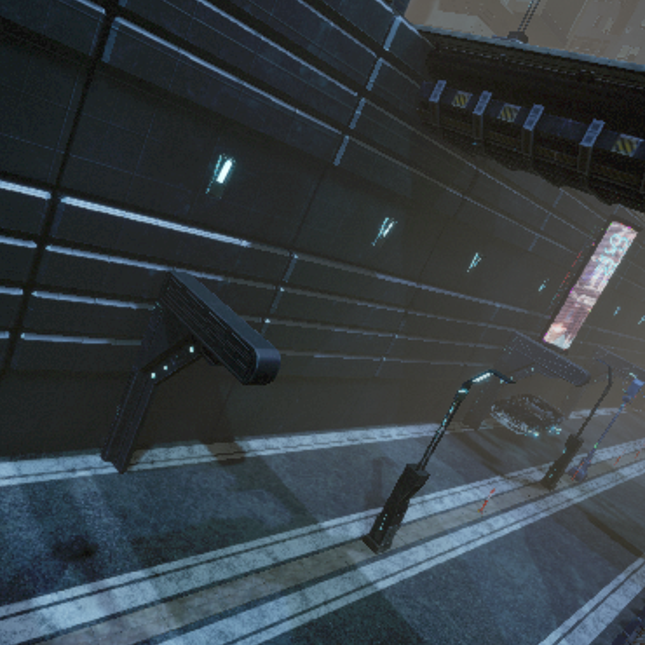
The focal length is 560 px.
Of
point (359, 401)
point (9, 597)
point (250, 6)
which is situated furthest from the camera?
point (359, 401)

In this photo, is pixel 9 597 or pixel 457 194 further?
pixel 457 194

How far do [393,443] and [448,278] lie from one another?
21.3 ft

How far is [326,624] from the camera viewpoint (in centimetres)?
1152

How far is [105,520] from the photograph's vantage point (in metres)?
11.5

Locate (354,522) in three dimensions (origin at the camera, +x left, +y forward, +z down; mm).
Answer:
(-860, 15311, 5443)

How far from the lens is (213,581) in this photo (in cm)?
1129

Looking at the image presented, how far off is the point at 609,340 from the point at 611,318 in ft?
6.57

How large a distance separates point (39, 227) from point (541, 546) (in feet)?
57.8

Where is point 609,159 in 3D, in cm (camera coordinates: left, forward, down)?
(-569, 1128, -325)

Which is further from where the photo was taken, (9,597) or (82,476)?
(82,476)

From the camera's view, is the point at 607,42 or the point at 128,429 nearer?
the point at 128,429

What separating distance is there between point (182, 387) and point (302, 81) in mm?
7889

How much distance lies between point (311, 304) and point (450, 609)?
8.41m

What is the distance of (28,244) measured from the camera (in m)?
9.82

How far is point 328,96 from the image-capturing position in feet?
41.0

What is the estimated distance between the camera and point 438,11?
4465cm

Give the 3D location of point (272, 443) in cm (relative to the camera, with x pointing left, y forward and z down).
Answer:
(156, 1724, 374)

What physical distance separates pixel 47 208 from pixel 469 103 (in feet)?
31.3

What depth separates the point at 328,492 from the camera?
16094mm

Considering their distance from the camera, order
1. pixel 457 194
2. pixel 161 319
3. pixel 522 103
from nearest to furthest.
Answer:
pixel 161 319, pixel 522 103, pixel 457 194

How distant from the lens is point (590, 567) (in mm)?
18793

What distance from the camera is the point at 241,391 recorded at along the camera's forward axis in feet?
51.7
